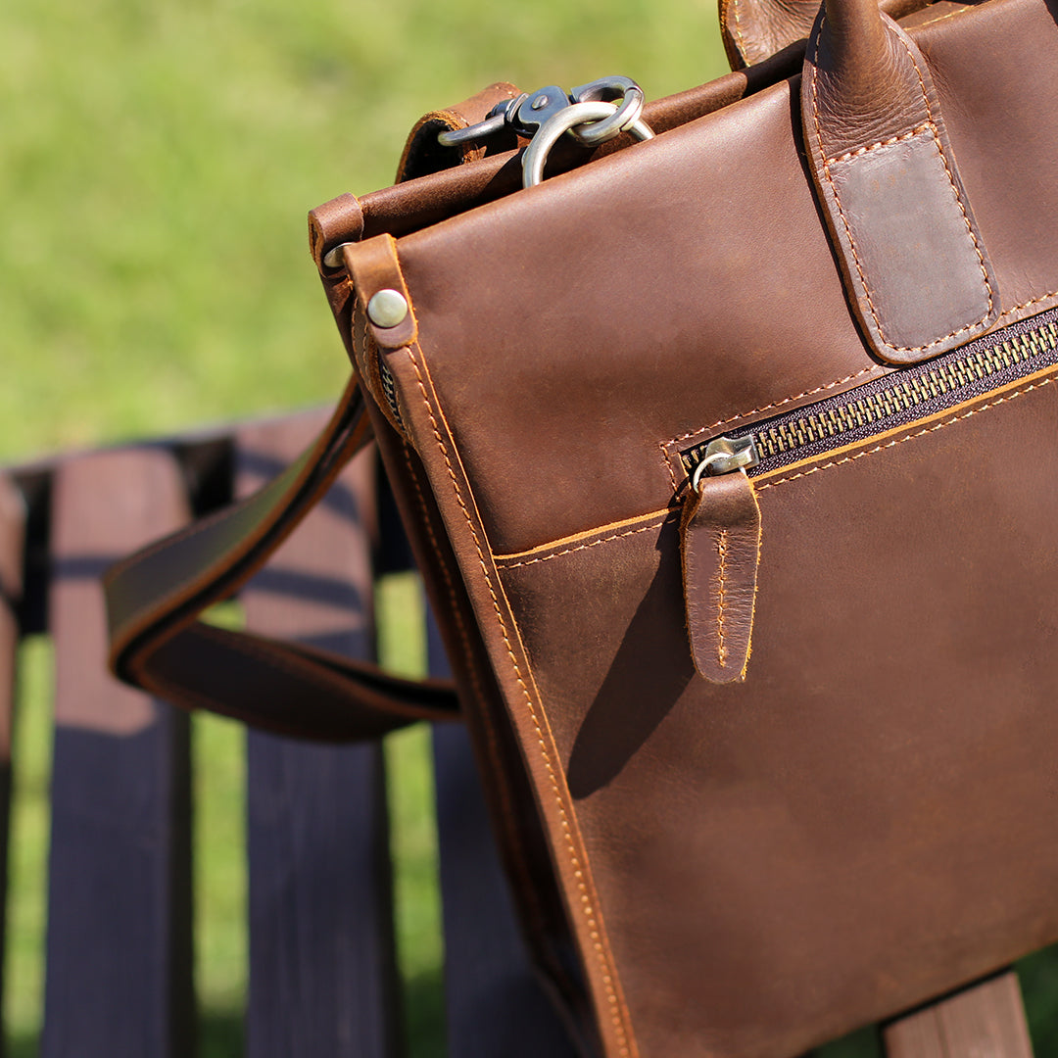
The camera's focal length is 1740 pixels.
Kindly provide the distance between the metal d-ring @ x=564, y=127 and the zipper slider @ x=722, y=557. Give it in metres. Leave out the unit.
0.120

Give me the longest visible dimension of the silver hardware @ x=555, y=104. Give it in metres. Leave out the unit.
0.054

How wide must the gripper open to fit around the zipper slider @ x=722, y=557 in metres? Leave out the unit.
0.020

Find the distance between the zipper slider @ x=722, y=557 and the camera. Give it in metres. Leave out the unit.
0.463

